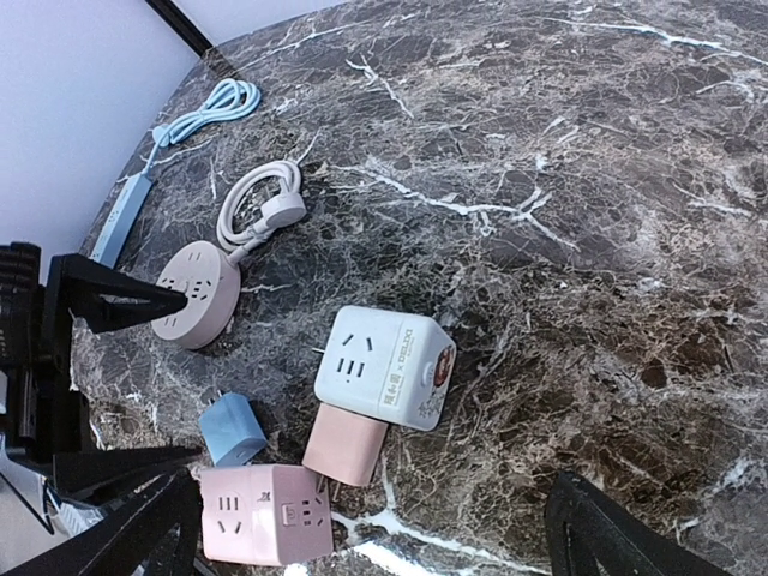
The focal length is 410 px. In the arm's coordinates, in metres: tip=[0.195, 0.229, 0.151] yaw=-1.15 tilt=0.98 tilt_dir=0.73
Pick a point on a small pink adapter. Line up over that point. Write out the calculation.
Small pink adapter: pixel (265, 510)
Spot straight below the gripper: (480, 484)
Offset right in the image ≈ -0.104 m
Offset up in the image ≈ -0.014 m
Image right, in the arm's axes = (cos(yaw), sin(yaw)) = (cos(-1.15), sin(-1.15)) = (0.408, -0.913)
Image up, in the arm's axes = (-sin(yaw), cos(yaw)) = (0.913, 0.408)
Move = offset right · image right + offset up · image up = -0.104 · (0.408, -0.913) + (-0.014) · (0.913, 0.408) = (-0.055, 0.089) m
Target = tip + move = (0.195, 0.229) + (-0.055, 0.089) = (0.140, 0.318) m
Distance to move = √((-0.055)² + 0.089²) = 0.105 m
Lined up to begin with (within 0.02 m)? 0.105 ≥ 0.02, so no
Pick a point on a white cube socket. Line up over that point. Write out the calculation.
White cube socket: pixel (388, 360)
Spot straight below the gripper: (480, 484)
Offset right in the image ≈ -0.031 m
Offset up in the image ≈ 0.064 m
Image right, in the arm's axes = (cos(yaw), sin(yaw)) = (cos(-1.15), sin(-1.15)) = (0.408, -0.913)
Image up, in the arm's axes = (-sin(yaw), cos(yaw)) = (0.913, 0.408)
Move = offset right · image right + offset up · image up = -0.031 · (0.408, -0.913) + 0.064 · (0.913, 0.408) = (0.046, 0.054) m
Target = tip + move = (0.195, 0.229) + (0.046, 0.054) = (0.241, 0.283) m
Distance to move = √(0.046² + 0.054²) = 0.071 m
Lined up to begin with (within 0.02 m)? 0.071 ≥ 0.02, so no
